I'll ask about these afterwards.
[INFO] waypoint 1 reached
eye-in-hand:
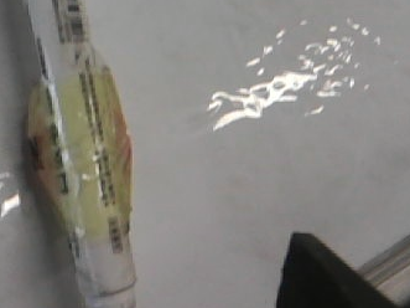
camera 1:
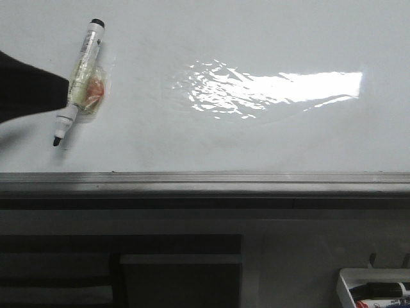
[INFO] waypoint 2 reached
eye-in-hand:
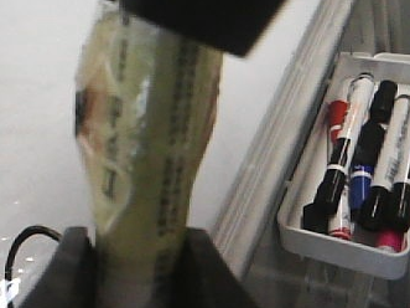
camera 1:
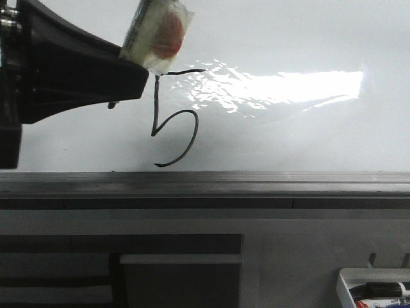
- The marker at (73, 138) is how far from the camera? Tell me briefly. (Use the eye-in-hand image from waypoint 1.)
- Maybe 149 mm.
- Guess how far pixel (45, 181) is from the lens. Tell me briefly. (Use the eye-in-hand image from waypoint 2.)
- 218 mm.
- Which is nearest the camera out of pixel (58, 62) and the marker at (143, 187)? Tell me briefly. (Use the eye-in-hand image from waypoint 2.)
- The marker at (143, 187), by the look of it.
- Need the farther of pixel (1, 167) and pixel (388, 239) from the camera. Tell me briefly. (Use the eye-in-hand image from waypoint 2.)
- My answer is pixel (388, 239).
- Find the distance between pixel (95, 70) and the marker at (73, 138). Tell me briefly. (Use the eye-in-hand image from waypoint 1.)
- approx 18 mm
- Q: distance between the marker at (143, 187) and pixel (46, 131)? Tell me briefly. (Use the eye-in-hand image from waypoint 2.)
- Estimated: 140 mm.
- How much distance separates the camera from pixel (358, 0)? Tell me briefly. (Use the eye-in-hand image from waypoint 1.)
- It's about 241 mm away.
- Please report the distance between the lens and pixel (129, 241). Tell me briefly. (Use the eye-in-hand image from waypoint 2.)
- 101 mm or so.
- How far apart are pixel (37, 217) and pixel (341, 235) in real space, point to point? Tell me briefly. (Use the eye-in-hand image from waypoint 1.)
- 112 mm
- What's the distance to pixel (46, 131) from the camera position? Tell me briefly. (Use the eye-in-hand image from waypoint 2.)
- It's about 226 mm away.
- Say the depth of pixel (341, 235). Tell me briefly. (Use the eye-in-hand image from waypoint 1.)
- It's about 226 mm away.
